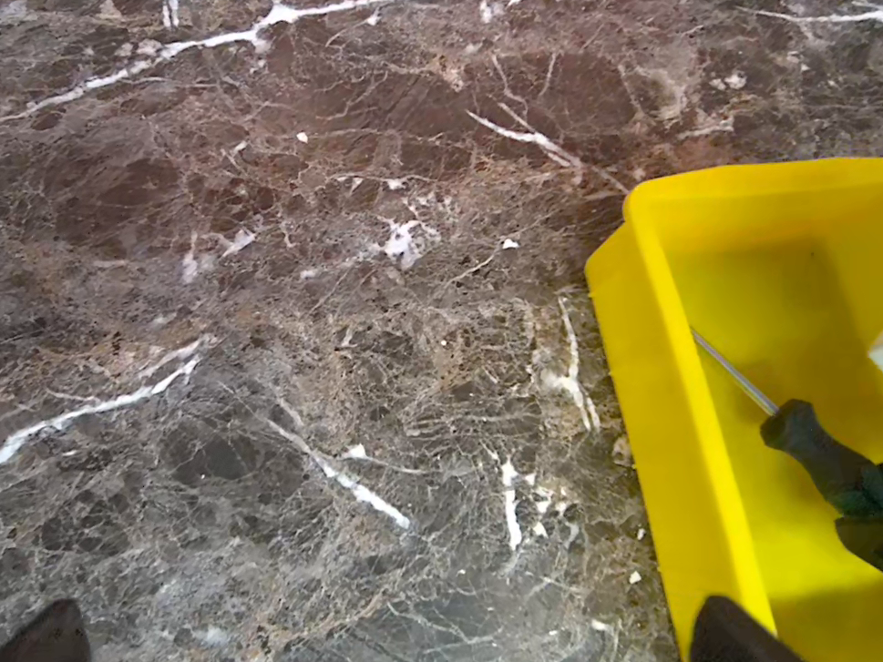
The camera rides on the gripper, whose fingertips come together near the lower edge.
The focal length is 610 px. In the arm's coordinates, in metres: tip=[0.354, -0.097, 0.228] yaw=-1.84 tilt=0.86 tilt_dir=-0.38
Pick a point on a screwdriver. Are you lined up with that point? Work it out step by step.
Screwdriver: at (849, 479)
Going straight down, the gripper lands at: (325, 580)
Offset right in the picture: about 0.243 m
Offset up in the picture: about 0.038 m
Picture right, in the arm's axes = (cos(yaw), sin(yaw)) = (cos(-1.84), sin(-1.84)) = (-0.266, -0.964)
Picture up, in the arm's axes = (-sin(yaw), cos(yaw)) = (0.964, -0.266)
Move = offset right * picture right + offset up * picture up = 0.243 * (-0.266, -0.964) + 0.038 * (0.964, -0.266) = (-0.028, -0.244) m
New position = tip + move = (0.354, -0.097) + (-0.028, -0.244) = (0.326, -0.341) m
Length of the move = sqrt((-0.028)^2 + (-0.244)^2) = 0.246 m
Lined up (within 0.02 m)? 0.246 >= 0.02, so no
